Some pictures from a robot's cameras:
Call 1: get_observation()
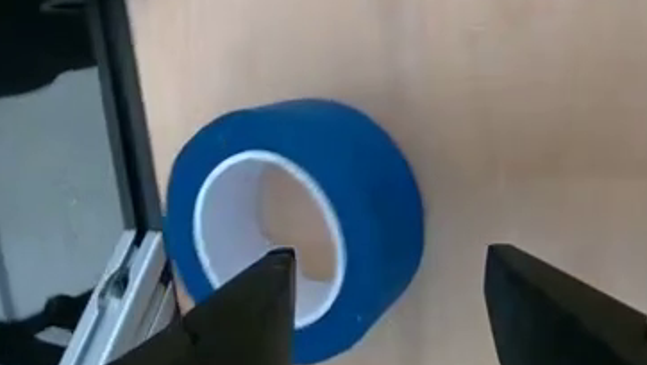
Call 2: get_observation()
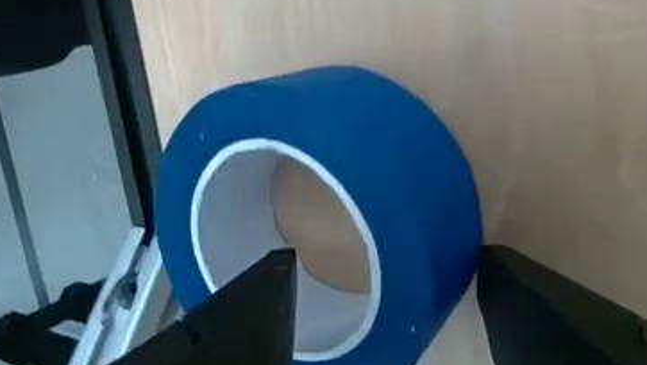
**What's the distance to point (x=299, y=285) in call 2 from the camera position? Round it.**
The depth is 13 cm.

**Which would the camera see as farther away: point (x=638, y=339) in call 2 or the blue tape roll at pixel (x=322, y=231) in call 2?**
The blue tape roll at pixel (x=322, y=231) in call 2, it's more distant.

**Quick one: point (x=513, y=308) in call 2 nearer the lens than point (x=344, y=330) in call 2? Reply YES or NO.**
YES

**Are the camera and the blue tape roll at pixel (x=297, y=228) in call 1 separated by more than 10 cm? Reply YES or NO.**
YES

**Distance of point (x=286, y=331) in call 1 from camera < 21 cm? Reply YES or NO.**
YES

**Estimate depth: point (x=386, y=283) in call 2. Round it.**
About 9 cm.

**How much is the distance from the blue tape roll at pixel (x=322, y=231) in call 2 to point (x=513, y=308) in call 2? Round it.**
About 5 cm apart.

